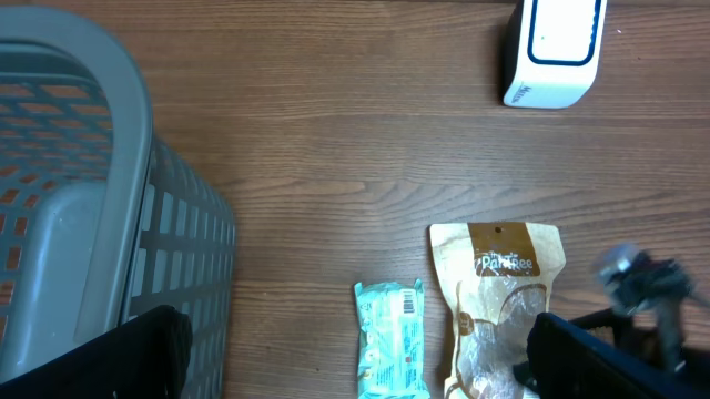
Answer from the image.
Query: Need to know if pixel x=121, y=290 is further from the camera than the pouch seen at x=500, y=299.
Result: no
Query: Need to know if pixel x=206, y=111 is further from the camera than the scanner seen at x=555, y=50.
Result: yes
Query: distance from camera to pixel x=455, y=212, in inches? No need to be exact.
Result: 17
